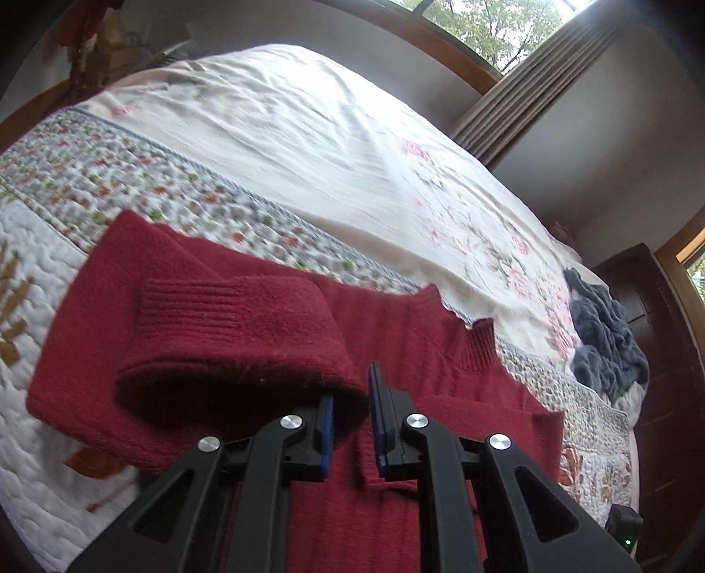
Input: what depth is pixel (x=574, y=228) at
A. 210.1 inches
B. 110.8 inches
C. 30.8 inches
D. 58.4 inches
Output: D
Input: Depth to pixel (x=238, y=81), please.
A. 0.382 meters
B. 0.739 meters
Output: A
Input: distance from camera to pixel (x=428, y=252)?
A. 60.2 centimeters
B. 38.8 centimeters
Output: B
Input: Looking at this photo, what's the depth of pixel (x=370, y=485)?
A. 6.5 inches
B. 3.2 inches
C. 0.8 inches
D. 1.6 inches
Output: A
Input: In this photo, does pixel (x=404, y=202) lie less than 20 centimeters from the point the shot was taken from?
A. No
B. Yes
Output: A
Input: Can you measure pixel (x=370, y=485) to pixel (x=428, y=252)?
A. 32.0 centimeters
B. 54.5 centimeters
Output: A
